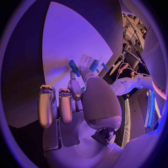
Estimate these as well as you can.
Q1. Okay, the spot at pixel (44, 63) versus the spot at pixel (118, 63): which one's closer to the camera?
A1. spot at pixel (44, 63)

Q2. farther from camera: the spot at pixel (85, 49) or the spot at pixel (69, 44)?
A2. spot at pixel (85, 49)

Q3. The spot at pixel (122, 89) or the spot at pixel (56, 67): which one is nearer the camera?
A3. spot at pixel (56, 67)

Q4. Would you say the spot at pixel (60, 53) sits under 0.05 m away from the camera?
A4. No.

